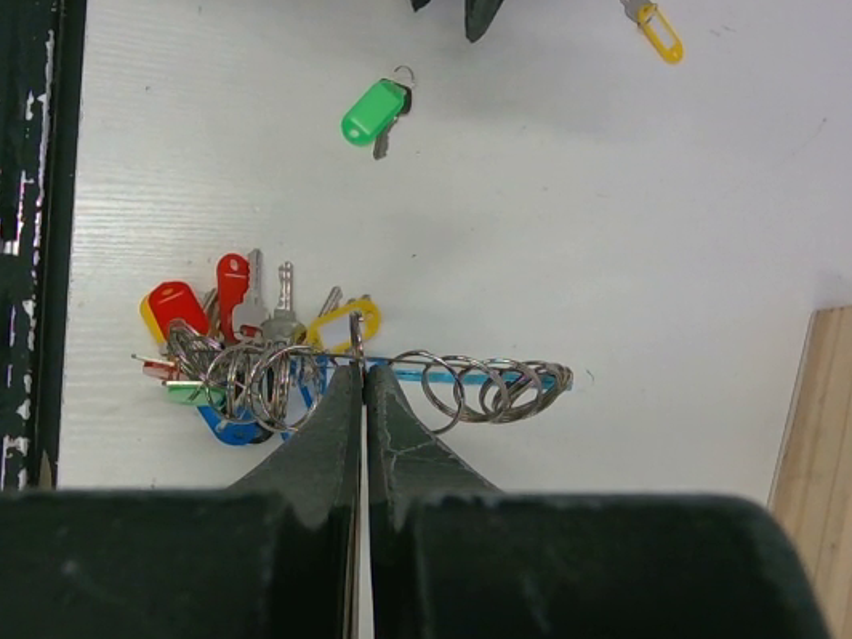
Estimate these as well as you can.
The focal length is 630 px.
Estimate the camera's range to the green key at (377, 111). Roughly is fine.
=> 37 cm
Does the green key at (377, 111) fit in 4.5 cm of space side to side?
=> yes
